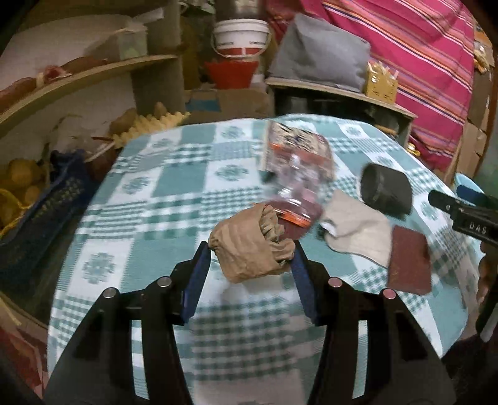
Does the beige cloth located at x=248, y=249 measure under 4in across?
yep
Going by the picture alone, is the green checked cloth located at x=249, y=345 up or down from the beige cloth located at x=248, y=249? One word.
down
